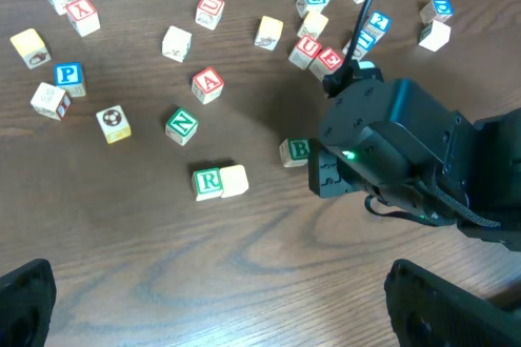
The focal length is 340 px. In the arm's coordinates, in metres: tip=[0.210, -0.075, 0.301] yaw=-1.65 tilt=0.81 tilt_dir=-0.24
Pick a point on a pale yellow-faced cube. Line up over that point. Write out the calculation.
Pale yellow-faced cube: pixel (269, 33)
Where the gripper would land: (168, 279)
Offset right in the image ~ 0.120 m
Offset up in the image ~ 0.323 m
Image right, in the arm's axes = (cos(yaw), sin(yaw)) = (cos(-1.65), sin(-1.65)) = (-0.079, -0.997)
Image up, in the arm's axes = (-sin(yaw), cos(yaw)) = (0.997, -0.079)
Move = offset right * image right + offset up * image up = 0.120 * (-0.079, -0.997) + 0.323 * (0.997, -0.079) = (0.313, -0.145) m
Target = tip + move = (0.210, -0.075) + (0.313, -0.145) = (0.523, -0.220) m
Length of the move = sqrt(0.313**2 + (-0.145)**2) = 0.345 m
Lined up already (within 0.02 m)? 0.345 >= 0.02, so no
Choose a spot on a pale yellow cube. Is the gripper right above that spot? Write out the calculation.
Pale yellow cube: pixel (232, 174)
Where the gripper would land: (168, 279)
Offset right in the image ~ 0.066 m
Offset up in the image ~ 0.119 m
Image right, in the arm's axes = (cos(yaw), sin(yaw)) = (cos(-1.65), sin(-1.65)) = (-0.079, -0.997)
Image up, in the arm's axes = (-sin(yaw), cos(yaw)) = (0.997, -0.079)
Move = offset right * image right + offset up * image up = 0.066 * (-0.079, -0.997) + 0.119 * (0.997, -0.079) = (0.113, -0.075) m
Target = tip + move = (0.210, -0.075) + (0.113, -0.075) = (0.323, -0.150) m
Length of the move = sqrt(0.113**2 + (-0.075)**2) = 0.136 m
Lined up (within 0.02 m)? 0.136 >= 0.02, so no
